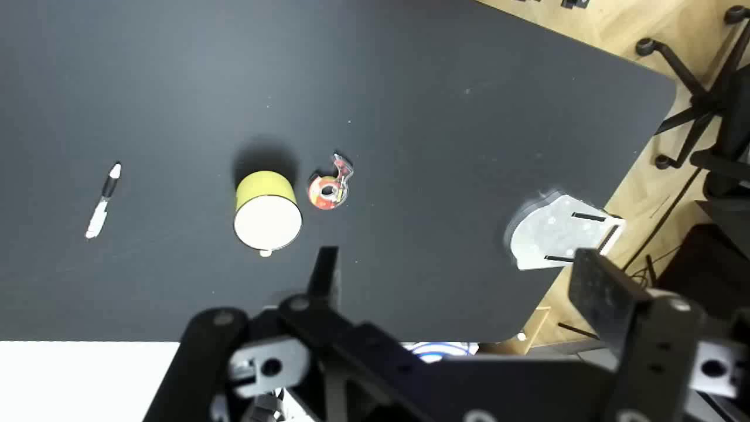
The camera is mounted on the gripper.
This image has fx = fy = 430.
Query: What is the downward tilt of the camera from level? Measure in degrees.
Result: 52
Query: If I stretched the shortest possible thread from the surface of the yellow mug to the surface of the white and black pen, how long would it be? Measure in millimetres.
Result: 152
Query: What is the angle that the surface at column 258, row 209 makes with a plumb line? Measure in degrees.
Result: 85
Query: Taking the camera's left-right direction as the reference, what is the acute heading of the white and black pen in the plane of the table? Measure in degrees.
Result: 57
